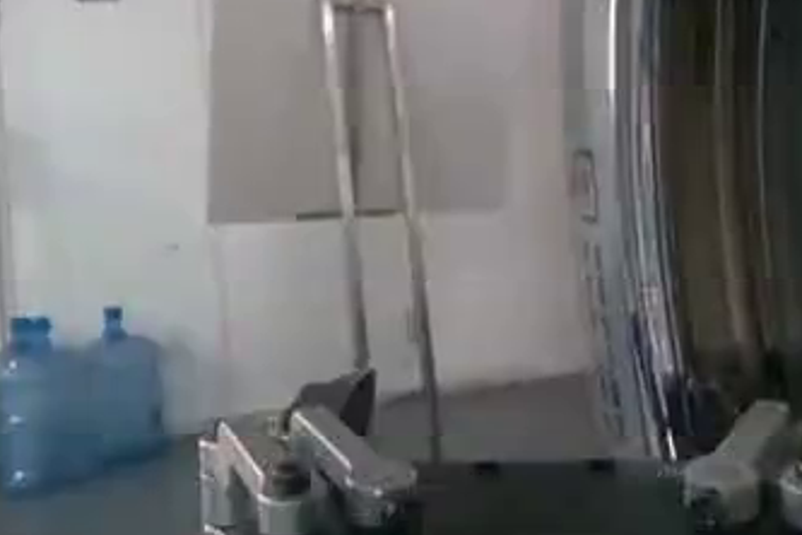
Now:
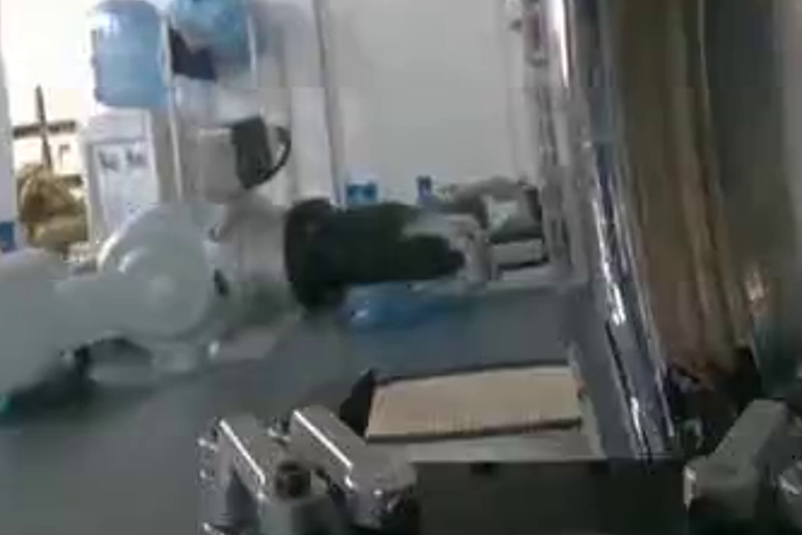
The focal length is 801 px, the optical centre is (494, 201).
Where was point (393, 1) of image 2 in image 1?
[83, 112]
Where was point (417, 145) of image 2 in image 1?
[106, 273]
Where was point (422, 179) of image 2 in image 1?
[111, 310]
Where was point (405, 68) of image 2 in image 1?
[95, 186]
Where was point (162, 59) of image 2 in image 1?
out of view
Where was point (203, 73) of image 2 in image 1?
out of view
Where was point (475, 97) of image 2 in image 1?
[177, 218]
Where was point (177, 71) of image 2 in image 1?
out of view
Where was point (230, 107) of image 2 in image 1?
out of view
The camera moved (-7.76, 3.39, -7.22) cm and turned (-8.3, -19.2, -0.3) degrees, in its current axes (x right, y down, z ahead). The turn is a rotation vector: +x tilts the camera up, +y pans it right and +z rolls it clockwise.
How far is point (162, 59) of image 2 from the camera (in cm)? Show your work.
Same point in image 1: out of view, so can't triangulate
Depth ≈ 335.2 cm
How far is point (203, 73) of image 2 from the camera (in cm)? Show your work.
Same point in image 1: out of view, so can't triangulate
Depth ≈ 358.5 cm
